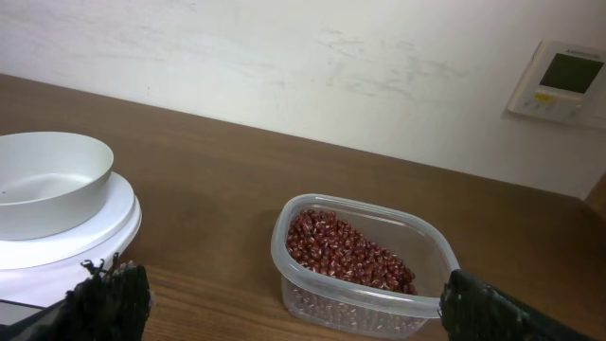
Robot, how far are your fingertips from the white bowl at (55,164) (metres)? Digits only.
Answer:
0.335
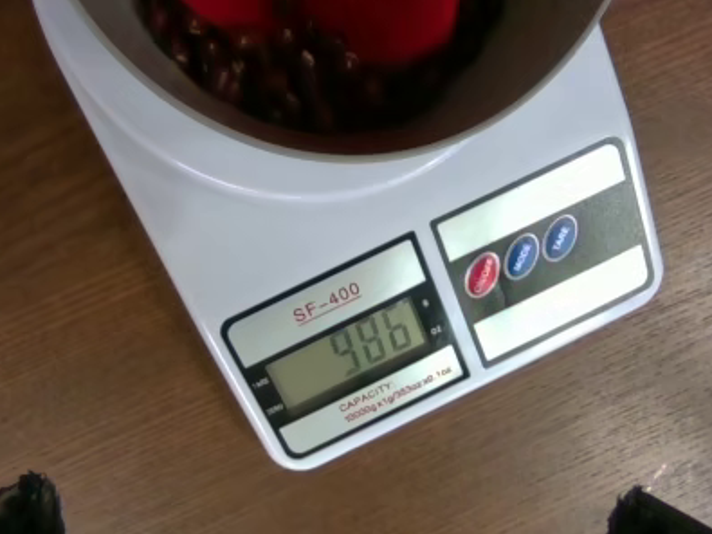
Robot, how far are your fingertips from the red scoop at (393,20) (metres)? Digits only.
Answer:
0.122
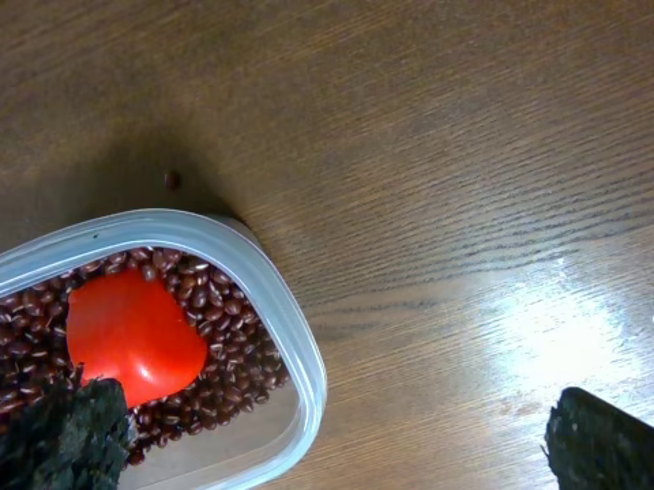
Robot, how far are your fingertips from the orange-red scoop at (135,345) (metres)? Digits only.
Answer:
0.109
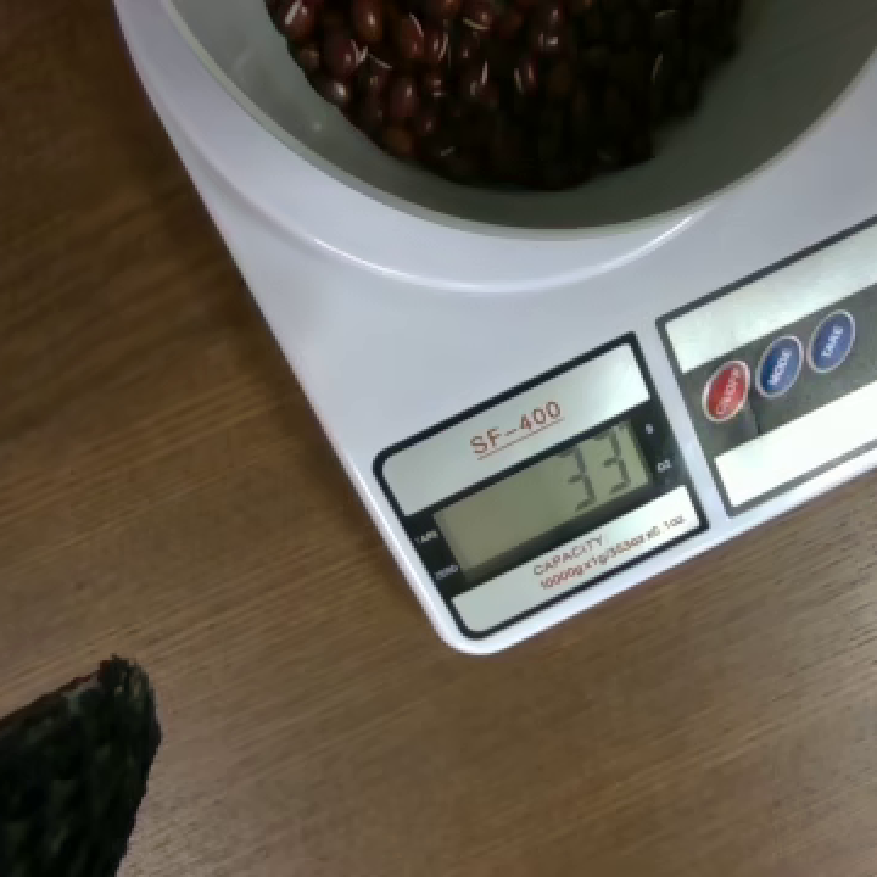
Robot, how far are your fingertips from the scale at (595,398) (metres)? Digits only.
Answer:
0.104
